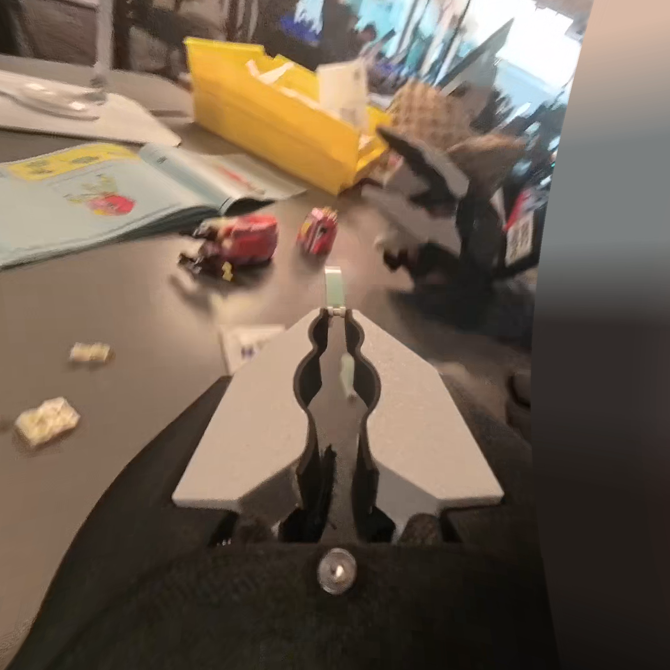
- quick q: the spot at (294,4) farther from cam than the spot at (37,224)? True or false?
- True
